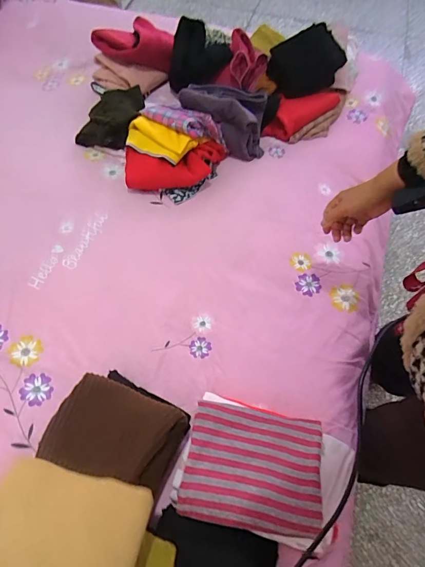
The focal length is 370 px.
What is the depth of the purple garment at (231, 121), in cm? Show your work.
Edges: (178, 99), (267, 99)
True size ≈ 24.5 cm
Apparent size = 267 − 178 = 89 px
Depth = focal length × true size ÷ apparent size = 370 × 24.5 ÷ 89 = 101.9 cm
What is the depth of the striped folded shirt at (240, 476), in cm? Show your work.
Edges: (183, 469), (322, 497)
True size ≈ 22.2 cm
Apparent size = √((322 − 183)² + (497 − 469)²) = 142 px
Depth = focal length × true size ÷ apparent size = 370 × 22.2 ÷ 142 = 57.8 cm
